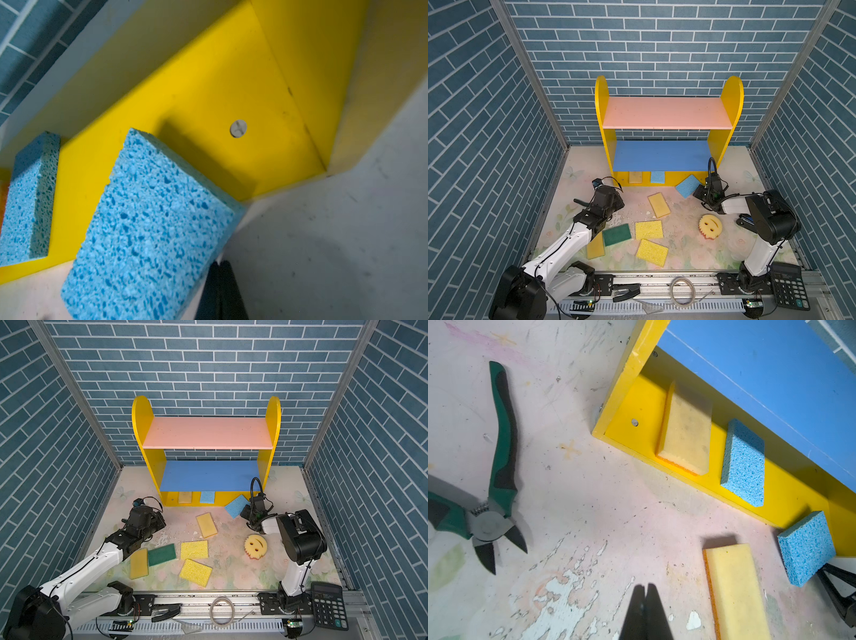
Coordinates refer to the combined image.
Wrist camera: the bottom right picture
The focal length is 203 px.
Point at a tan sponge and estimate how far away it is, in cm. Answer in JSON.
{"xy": [685, 435], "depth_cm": 26.1}
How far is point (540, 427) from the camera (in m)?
0.216
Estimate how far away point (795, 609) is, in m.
0.318
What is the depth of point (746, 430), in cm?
33.8
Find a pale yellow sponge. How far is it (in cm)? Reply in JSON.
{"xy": [734, 591], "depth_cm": 24.8}
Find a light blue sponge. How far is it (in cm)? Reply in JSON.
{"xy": [742, 462], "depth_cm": 31.1}
